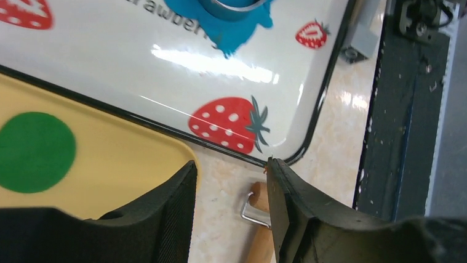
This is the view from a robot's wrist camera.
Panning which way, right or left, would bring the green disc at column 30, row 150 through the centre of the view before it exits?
left

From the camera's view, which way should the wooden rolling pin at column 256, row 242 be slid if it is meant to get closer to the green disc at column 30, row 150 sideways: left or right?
left

